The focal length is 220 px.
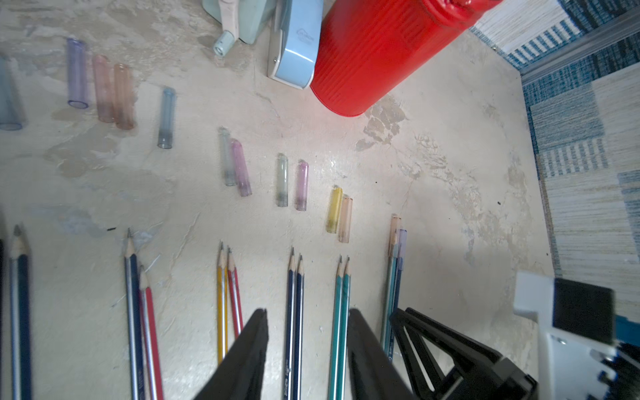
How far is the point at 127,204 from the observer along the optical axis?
16.8cm

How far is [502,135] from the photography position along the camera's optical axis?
0.493 m

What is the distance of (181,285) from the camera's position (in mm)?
174

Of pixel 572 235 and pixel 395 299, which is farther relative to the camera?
pixel 572 235

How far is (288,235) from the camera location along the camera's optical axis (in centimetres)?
22.1

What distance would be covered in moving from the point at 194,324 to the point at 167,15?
256 millimetres

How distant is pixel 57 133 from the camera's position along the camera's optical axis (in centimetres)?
15.8

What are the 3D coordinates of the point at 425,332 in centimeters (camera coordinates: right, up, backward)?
(11.1, -12.4, -21.3)

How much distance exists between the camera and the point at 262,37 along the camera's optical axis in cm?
24.8

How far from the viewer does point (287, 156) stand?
23.6 centimetres

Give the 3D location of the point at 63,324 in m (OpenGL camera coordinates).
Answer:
(-0.156, -0.078, -0.142)

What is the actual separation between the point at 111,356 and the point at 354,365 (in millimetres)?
170

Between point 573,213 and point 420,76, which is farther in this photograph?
point 573,213

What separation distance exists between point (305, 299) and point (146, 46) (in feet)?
0.841

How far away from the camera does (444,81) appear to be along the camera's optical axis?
0.423 metres

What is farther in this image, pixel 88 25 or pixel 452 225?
pixel 452 225

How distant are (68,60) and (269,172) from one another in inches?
6.68
